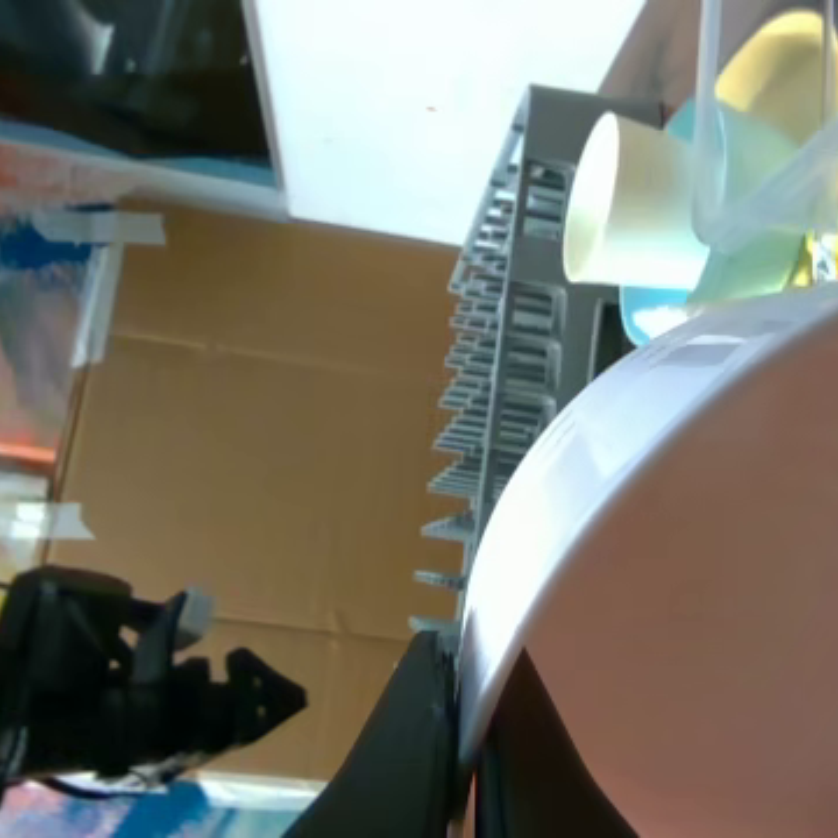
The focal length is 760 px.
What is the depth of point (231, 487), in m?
1.10
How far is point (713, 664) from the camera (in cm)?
12.9
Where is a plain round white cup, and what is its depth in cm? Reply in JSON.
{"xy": [631, 245], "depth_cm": 32.7}
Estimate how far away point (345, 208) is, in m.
1.16
